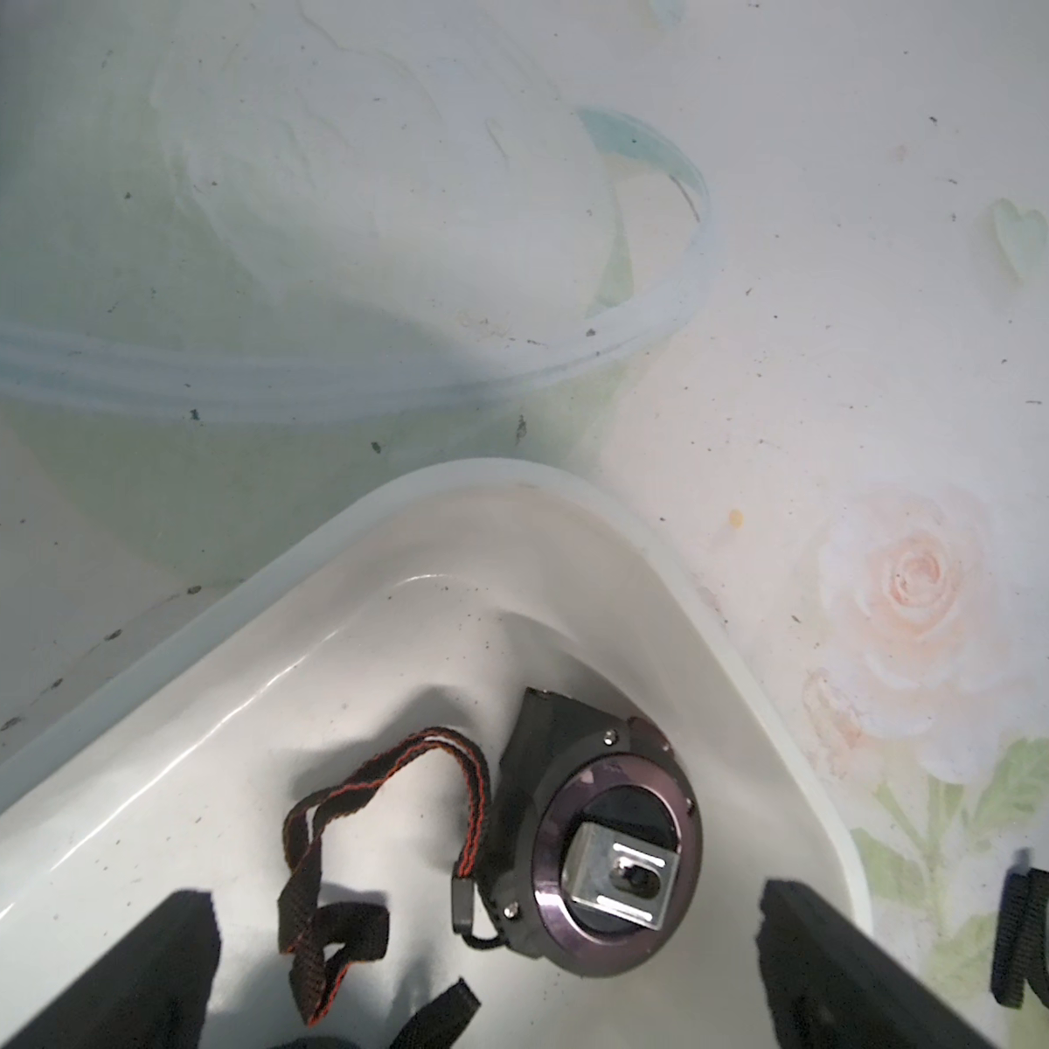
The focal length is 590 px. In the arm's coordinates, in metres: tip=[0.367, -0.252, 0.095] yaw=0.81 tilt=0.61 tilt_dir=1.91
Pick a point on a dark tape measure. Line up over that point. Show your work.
Dark tape measure: at (591, 837)
Going straight down, the gripper lands at: (405, 771)
Error right in the image ≈ 0.043 m
Error up in the image ≈ -0.012 m
Image right, in the arm's axes = (cos(yaw), sin(yaw)) = (cos(0.81), sin(0.81)) = (0.689, 0.724)
Image up, in the arm's axes = (-sin(yaw), cos(yaw)) = (-0.724, 0.689)
Move = error right × image right + error up × image up = 0.043 × (0.689, 0.724) + (-0.012) × (-0.724, 0.689) = (0.038, 0.023) m
New position = tip + move = (0.367, -0.252) + (0.038, 0.023) = (0.405, -0.229) m
Length of the move = √(0.038² + 0.023²) = 0.044 m
Lined up before moving (within 0.02 m)? 0.044 ≥ 0.02, so no
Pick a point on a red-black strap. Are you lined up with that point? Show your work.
Red-black strap: at (477, 789)
Going straight down, the gripper lands at: (405, 771)
Error right in the image ≈ 0.018 m
Error up in the image ≈ -0.004 m
Image right, in the arm's axes = (cos(yaw), sin(yaw)) = (cos(0.81), sin(0.81)) = (0.689, 0.724)
Image up, in the arm's axes = (-sin(yaw), cos(yaw)) = (-0.724, 0.689)
Move = error right × image right + error up × image up = 0.018 × (0.689, 0.724) + (-0.004) × (-0.724, 0.689) = (0.015, 0.010) m
New position = tip + move = (0.367, -0.252) + (0.015, 0.010) = (0.382, -0.242) m
Length of the move = √(0.015² + 0.010²) = 0.018 m
Lined up (within 0.02 m)? 0.018 < 0.02, so yes
